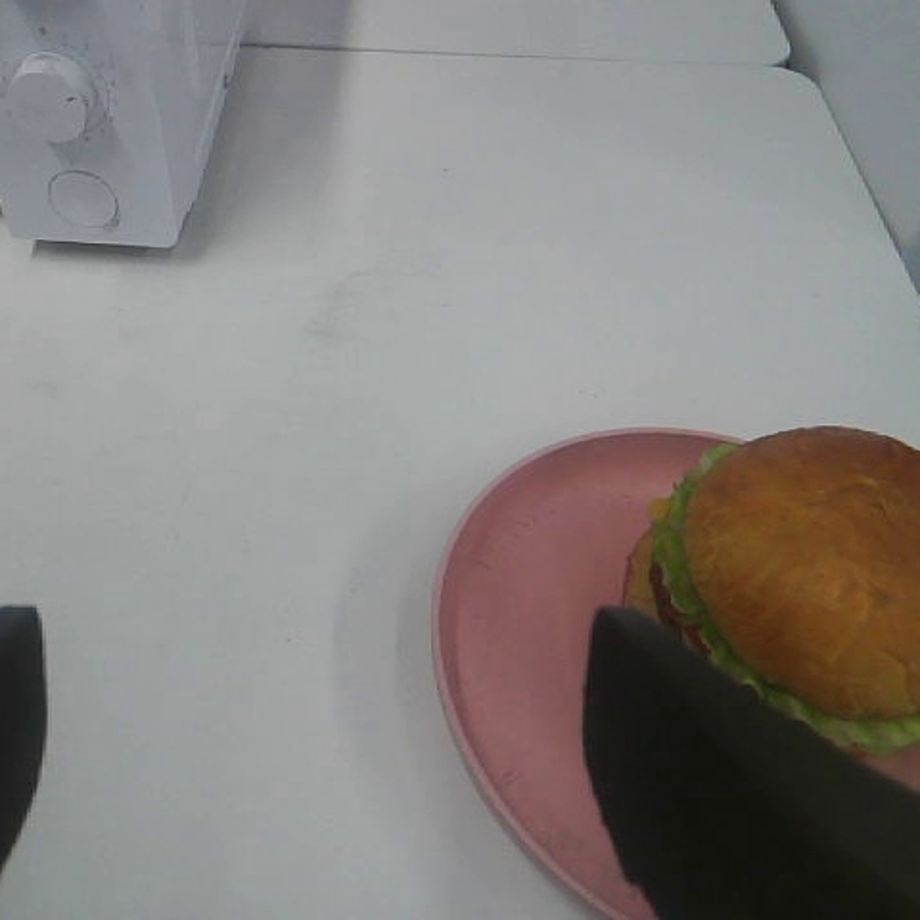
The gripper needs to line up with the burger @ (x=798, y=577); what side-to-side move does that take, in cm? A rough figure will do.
17 centimeters right
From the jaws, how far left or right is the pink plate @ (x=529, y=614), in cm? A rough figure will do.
9 centimeters right
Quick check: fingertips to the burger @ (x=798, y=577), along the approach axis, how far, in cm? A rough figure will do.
19 centimeters
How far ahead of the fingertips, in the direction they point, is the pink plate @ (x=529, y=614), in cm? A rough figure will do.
23 centimeters
